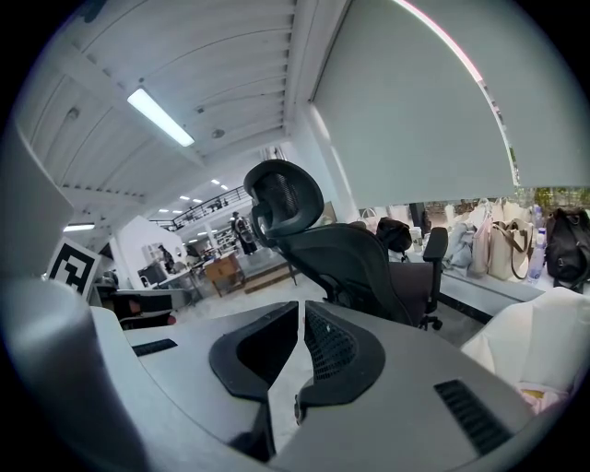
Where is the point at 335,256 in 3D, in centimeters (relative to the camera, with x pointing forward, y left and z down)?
(41.9, -9.9, 6.2)

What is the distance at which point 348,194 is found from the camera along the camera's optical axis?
1.88 m

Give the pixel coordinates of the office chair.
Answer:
(350,253)

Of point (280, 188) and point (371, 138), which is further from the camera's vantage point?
point (371, 138)

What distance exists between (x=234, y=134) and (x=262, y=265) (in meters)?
2.67

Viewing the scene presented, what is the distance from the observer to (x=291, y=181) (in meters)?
0.28

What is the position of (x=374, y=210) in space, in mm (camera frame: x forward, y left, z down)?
(1639, -911, -329)

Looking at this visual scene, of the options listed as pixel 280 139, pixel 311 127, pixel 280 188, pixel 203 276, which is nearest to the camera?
pixel 280 188

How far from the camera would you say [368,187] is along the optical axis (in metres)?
1.46

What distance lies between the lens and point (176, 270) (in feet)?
8.92

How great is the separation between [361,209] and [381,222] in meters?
0.68

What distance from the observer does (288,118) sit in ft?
6.82

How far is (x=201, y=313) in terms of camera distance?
6.585 feet

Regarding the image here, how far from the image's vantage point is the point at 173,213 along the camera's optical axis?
3.04m

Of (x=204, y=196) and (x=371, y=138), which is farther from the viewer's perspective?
(x=204, y=196)

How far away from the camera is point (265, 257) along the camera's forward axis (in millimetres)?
3230

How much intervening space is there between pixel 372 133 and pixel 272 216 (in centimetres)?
133.9

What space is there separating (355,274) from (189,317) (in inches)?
123.32
